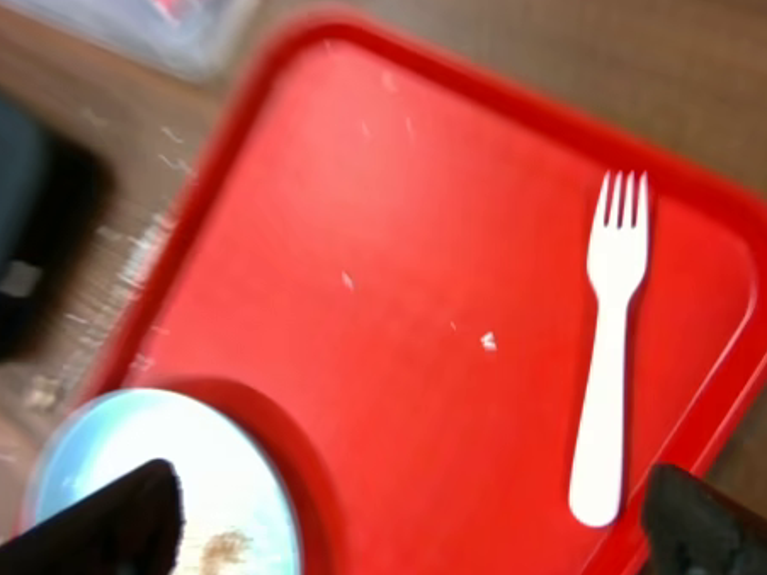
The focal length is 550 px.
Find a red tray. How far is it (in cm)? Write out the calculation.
Position in the image: (376, 242)
Opposite edges: (179, 217), (693, 472)
Size in pixels = sqrt((693 - 179)^2 + (472 - 217)^2) = 574 px
True size: about 30.0 cm
Depth = focal length * true size / size in pixels = 550 * 30.0 / 574 = 28.7 cm
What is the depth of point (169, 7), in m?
0.338
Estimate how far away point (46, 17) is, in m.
0.379
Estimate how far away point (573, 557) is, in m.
0.256
